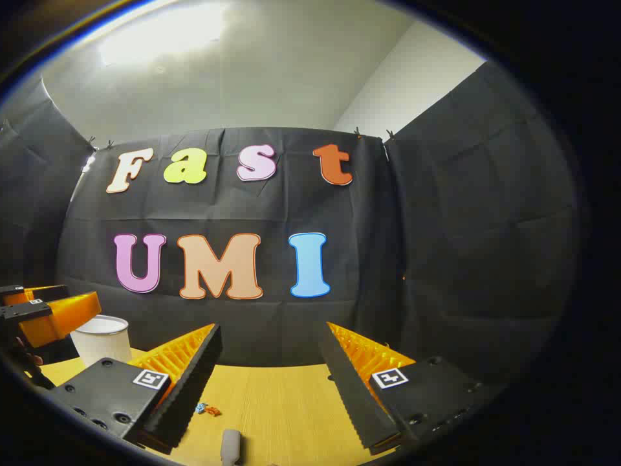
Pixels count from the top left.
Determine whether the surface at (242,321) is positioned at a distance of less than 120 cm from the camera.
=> yes
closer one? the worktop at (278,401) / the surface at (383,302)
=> worktop at (278,401)
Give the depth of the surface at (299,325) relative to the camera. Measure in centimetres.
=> 76.7
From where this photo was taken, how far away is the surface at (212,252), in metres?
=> 0.771
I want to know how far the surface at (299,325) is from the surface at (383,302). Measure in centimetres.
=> 40.3
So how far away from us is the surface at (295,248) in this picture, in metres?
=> 0.847
